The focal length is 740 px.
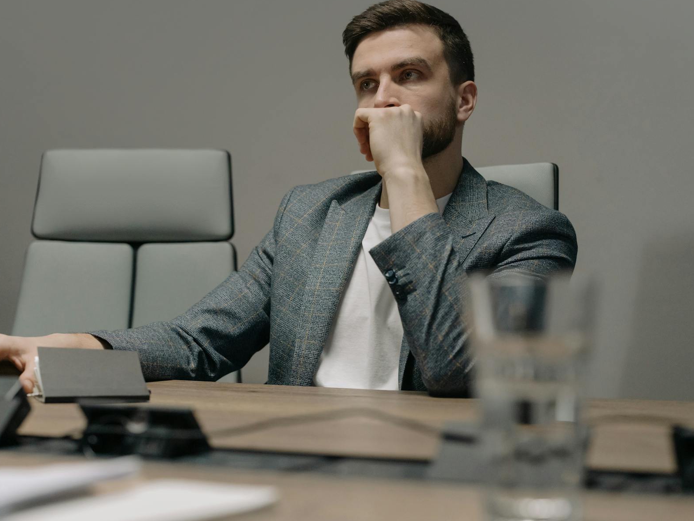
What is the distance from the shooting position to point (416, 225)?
1039 mm

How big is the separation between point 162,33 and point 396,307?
173cm

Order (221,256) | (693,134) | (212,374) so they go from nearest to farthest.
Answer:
(212,374) → (221,256) → (693,134)

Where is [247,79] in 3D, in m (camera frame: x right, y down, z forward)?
(-0.34, -0.62, 2.53)

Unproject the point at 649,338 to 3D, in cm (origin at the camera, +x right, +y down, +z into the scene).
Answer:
(92, 24, 223)

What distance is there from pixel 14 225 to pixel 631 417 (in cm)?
250

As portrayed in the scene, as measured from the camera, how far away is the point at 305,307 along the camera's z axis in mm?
1247

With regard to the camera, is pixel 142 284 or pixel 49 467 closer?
pixel 49 467

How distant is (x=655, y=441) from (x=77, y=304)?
152 centimetres

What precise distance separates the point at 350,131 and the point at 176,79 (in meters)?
0.66

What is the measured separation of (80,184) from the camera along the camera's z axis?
186 centimetres

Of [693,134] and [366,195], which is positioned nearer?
[366,195]

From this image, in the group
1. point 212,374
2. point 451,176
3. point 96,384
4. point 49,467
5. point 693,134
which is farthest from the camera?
point 693,134

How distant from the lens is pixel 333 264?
1279 mm

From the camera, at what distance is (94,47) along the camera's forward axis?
2.65 metres

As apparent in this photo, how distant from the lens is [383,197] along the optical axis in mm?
1436

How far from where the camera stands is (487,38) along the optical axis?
92.1 inches

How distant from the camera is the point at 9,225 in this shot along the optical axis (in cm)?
269

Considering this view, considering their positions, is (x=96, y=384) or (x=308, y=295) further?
(x=308, y=295)

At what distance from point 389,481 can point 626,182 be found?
6.55ft

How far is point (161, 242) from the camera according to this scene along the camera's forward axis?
1874 mm

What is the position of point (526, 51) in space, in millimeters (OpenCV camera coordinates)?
(565, -659, 2314)

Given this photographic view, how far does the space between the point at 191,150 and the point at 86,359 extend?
3.57 feet
